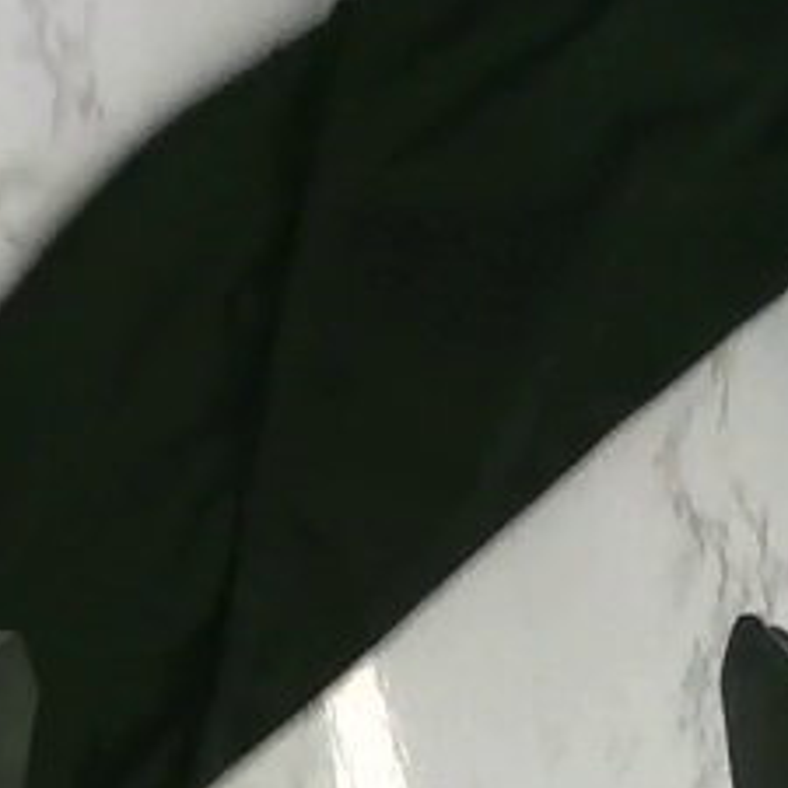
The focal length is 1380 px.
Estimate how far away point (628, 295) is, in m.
0.439
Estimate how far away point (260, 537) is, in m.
0.409
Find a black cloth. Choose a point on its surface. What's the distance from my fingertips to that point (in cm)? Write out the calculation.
Where the fingertips would meet: at (368, 667), depth ~ 14.9 cm
Black cloth: at (401, 271), depth ~ 42.2 cm
Forward = object depth - fingertip depth = 42.2 - 14.9 = 27.3 cm
Right of the fingertips ~ 0.7 cm
Down from the fingertips ~ -8.7 cm
Total distance = sqrt(forward**2 + right**2 + down**2) = sqrt(27.3**2 + 0.7**2 + (-8.7)**2) = 28.7 cm
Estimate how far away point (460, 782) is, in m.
0.441
